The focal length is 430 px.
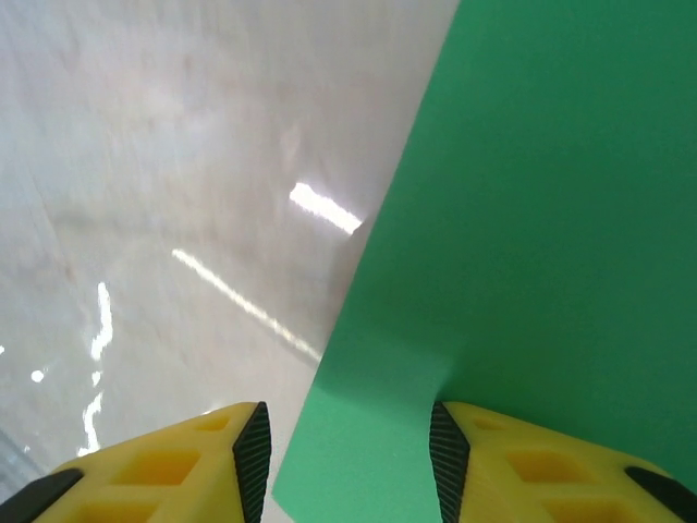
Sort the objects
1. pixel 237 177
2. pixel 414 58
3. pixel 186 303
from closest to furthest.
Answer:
1. pixel 414 58
2. pixel 237 177
3. pixel 186 303

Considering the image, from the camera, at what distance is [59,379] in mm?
174

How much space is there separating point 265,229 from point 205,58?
0.036 m

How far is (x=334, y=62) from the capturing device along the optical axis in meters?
0.074

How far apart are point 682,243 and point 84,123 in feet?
0.420

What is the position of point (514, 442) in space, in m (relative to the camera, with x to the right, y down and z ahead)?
(0.028, 0.030, 0.070)

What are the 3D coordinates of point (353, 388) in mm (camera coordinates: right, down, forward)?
(2, 30, 102)

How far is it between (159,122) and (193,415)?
9.3cm

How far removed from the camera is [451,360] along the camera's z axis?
0.284ft

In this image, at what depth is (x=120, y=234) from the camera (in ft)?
0.390

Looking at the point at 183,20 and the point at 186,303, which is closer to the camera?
the point at 183,20

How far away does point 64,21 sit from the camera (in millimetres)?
97

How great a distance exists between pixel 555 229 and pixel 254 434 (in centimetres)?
6.5

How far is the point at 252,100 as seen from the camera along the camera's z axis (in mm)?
84

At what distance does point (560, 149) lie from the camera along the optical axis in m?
0.064

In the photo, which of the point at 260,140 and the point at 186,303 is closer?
the point at 260,140

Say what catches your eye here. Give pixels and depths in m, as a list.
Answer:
- paper [523, 218]: 0.070 m

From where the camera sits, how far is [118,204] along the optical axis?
11.4 cm
